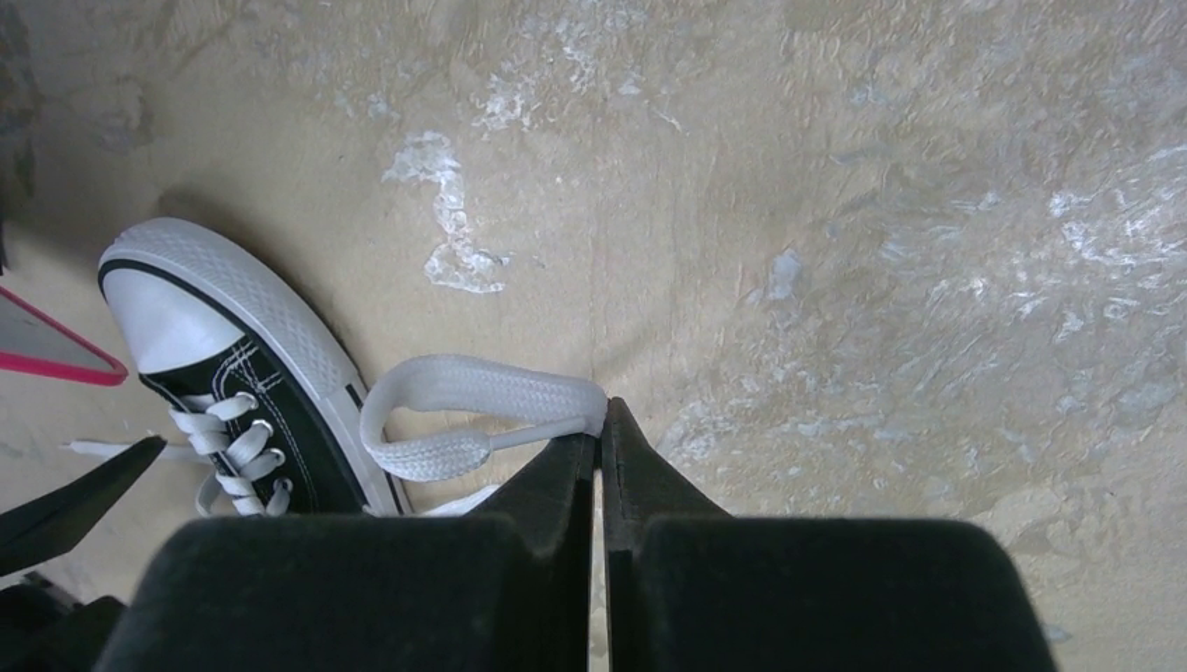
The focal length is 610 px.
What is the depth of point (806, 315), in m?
0.181
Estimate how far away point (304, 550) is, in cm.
3.3
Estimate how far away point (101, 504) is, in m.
0.306
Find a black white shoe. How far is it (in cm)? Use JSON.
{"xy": [237, 353], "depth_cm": 23.5}
